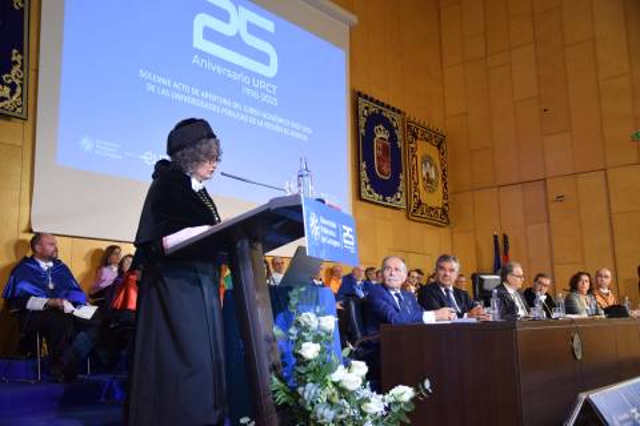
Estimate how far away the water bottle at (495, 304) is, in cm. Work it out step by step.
Edge pixels: (493, 289), (496, 320)
Real size: about 16.3 cm
Size in the image = sqrt((496 - 493)^2 + (320 - 289)^2) = 31 px
Focal length: about 630 px
Depth = focal length * real size / size in the image = 630 * 16.3 / 31 = 331.3 cm
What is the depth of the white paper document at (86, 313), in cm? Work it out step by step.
Edge pixels: (73, 310), (95, 313)
Real size: about 14.8 cm
Size in the image = sqrt((95 - 73)^2 + (313 - 310)^2) = 22 px
Depth = focal length * real size / size in the image = 630 * 14.8 / 22 = 423.8 cm
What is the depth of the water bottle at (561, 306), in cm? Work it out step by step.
Edge pixels: (560, 292), (561, 317)
Real size: about 15.6 cm
Size in the image = sqrt((561 - 560)^2 + (317 - 292)^2) = 25 px
Depth = focal length * real size / size in the image = 630 * 15.6 / 25 = 393.1 cm
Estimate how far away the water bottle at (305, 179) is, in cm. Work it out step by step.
Edge pixels: (302, 156), (306, 196)
Real size: about 13.4 cm
Size in the image = sqrt((306 - 302)^2 + (196 - 156)^2) = 40 px
Depth = focal length * real size / size in the image = 630 * 13.4 / 40 = 211.1 cm
